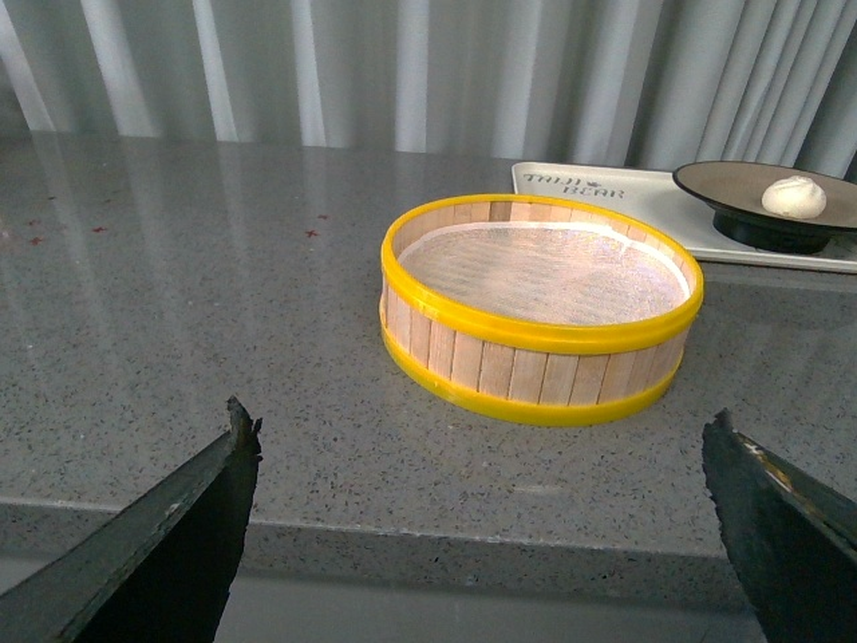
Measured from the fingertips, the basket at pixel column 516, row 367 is 19.8 centimetres away.
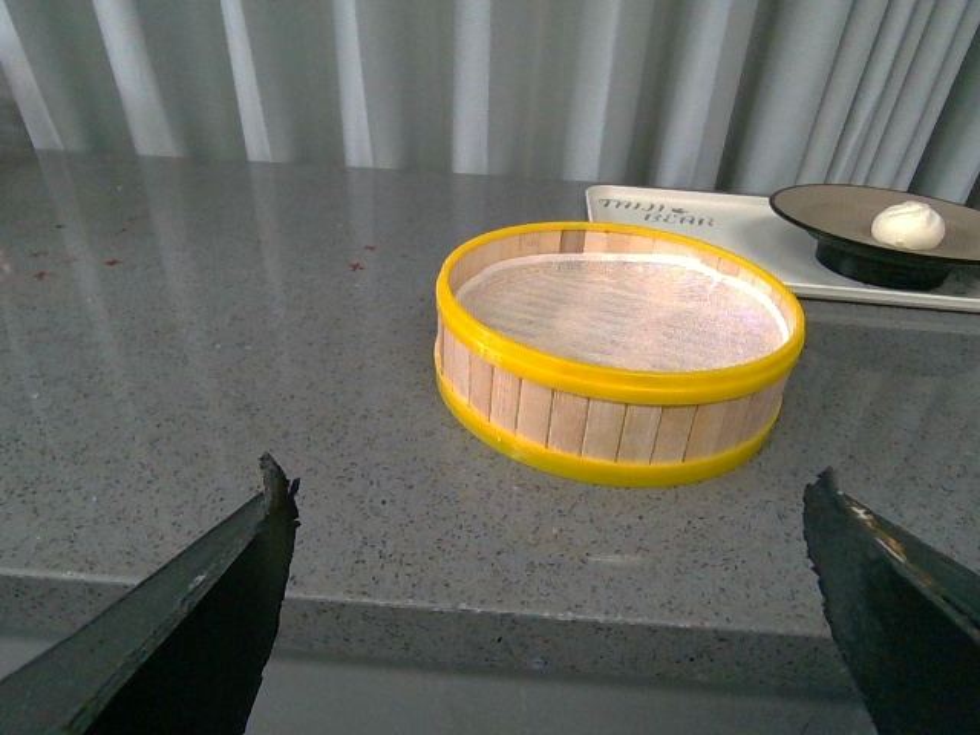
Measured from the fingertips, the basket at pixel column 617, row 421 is 19.9 centimetres away.
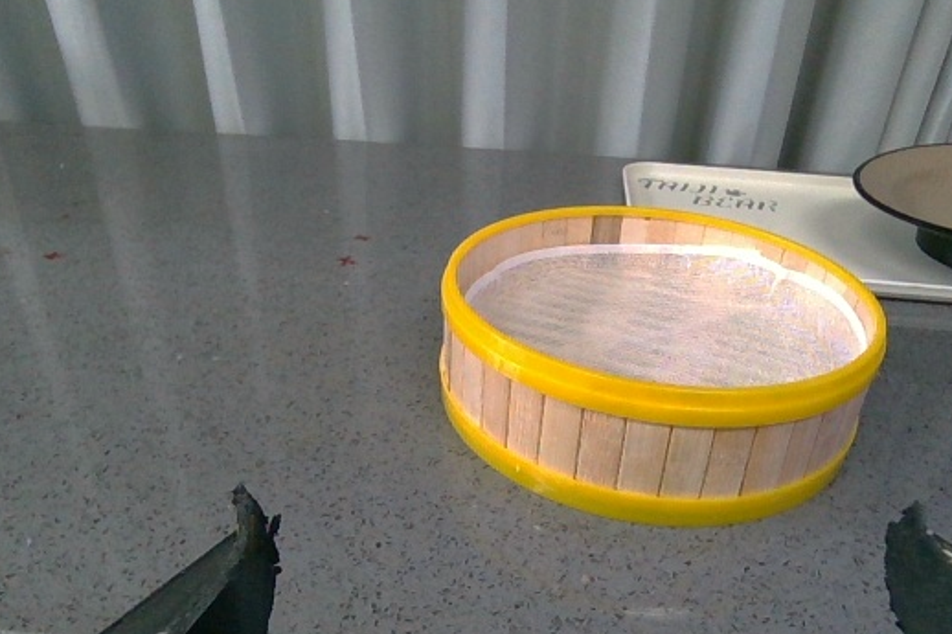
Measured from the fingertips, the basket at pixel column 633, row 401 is 18.6 centimetres away.
